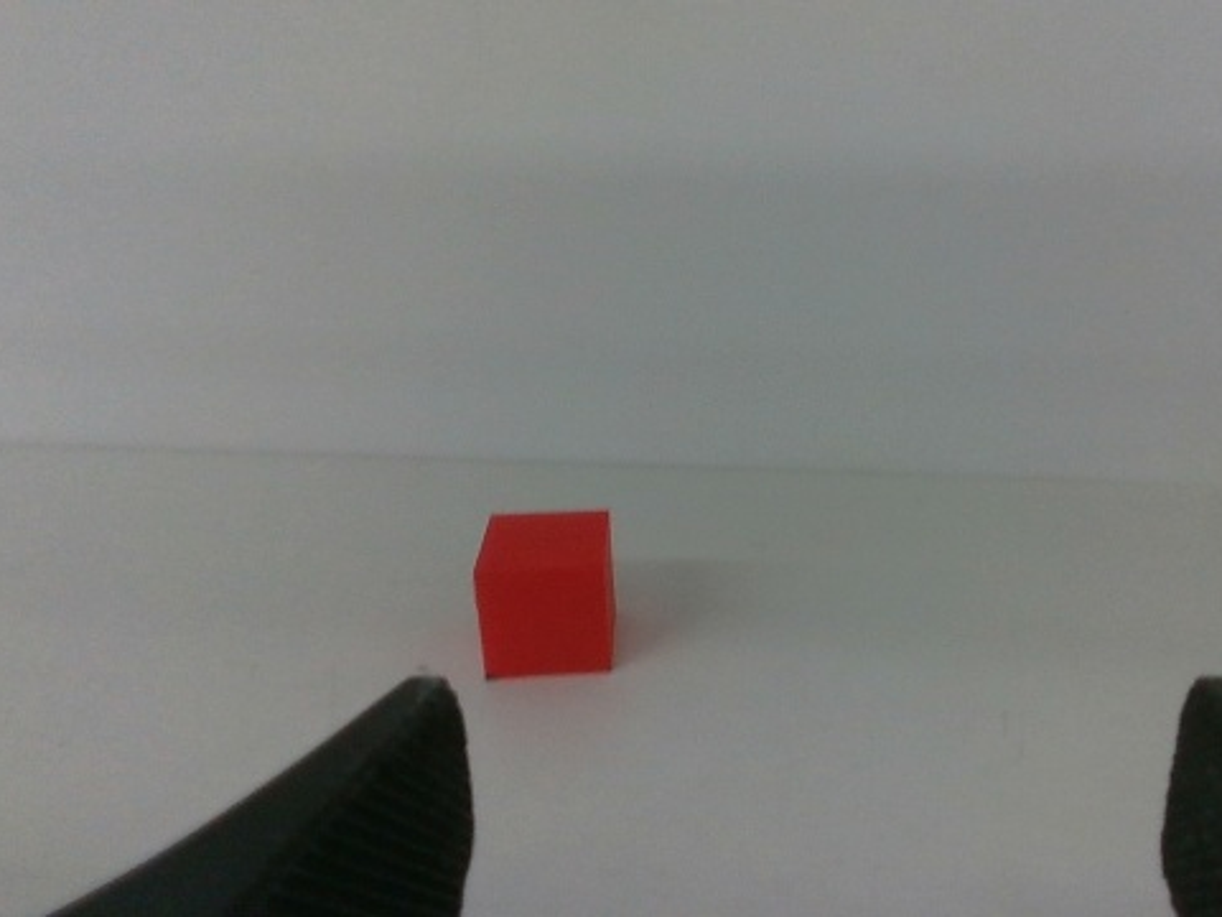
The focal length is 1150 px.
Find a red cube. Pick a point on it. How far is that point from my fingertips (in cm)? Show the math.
Where the fingertips would meet: pixel (812, 774), depth ≈ 11.9 cm
Red cube: pixel (546, 607), depth ≈ 45.4 cm
Ahead = object depth - fingertip depth = 45.4 - 11.9 = 33.5 cm
Right of the fingertips ≈ -8.5 cm
Down from the fingertips ≈ 2.4 cm
Straight-line distance = sqrt(ahead^2 + right^2 + down^2) = sqrt(33.5^2 + (-8.5)^2 + 2.4^2) = 34.6 cm
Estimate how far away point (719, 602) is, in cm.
52.4
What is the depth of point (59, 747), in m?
0.43
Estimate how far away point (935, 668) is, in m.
0.48
